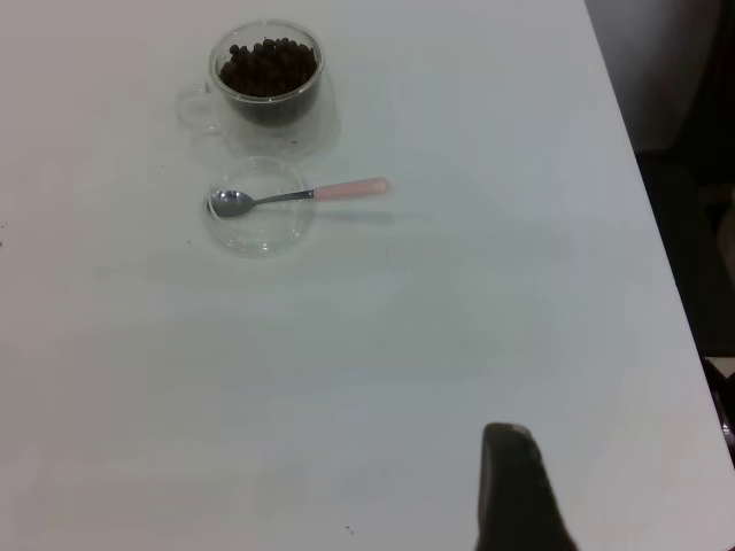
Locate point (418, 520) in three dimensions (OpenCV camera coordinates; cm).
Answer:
(3.6, 15.1, 44.2)

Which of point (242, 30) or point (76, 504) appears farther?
point (242, 30)

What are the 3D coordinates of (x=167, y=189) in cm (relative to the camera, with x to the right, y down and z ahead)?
(-15.8, -7.5, 56.9)

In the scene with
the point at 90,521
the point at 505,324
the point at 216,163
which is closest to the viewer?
the point at 90,521

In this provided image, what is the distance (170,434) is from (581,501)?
0.890ft

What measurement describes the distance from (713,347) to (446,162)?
479 millimetres

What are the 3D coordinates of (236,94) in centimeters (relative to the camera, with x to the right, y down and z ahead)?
(-9.4, -14.1, 52.9)

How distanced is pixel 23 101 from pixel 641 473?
576 mm

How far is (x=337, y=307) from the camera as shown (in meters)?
0.515

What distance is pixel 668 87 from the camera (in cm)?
107.5

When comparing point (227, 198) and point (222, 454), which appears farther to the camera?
point (227, 198)

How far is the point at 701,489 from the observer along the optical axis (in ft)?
1.467

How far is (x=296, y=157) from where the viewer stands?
0.583 metres

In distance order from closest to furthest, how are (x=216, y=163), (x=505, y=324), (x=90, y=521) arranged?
1. (x=90, y=521)
2. (x=505, y=324)
3. (x=216, y=163)

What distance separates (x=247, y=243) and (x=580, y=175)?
0.273 meters

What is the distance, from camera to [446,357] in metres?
0.494

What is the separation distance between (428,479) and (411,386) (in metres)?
0.064

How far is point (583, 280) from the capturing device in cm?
52.1

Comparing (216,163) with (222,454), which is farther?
(216,163)

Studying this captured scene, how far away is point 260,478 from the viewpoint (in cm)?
45.7

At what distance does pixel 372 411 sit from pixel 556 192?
0.233 metres

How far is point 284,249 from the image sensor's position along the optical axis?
0.541 m

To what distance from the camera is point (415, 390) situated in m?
0.483
